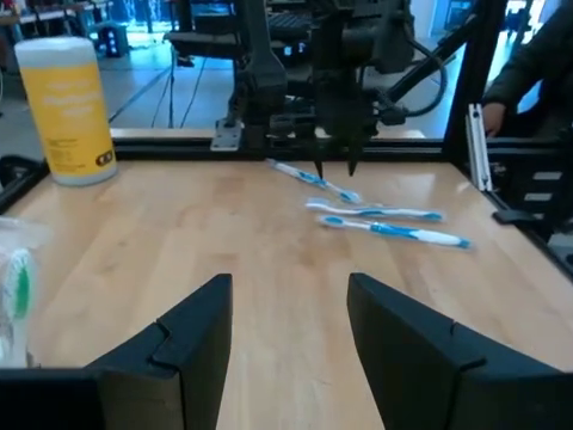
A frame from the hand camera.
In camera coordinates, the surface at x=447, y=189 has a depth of 63.5 cm.
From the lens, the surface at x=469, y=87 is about 66.0 cm away.
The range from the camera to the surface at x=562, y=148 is 73.4 cm.
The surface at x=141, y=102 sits 382.5 cm from the camera.
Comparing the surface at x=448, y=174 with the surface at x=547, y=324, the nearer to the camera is the surface at x=547, y=324.
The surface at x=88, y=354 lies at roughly 32.9 cm from the camera.
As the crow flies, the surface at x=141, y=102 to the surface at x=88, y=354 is 394.3 cm.
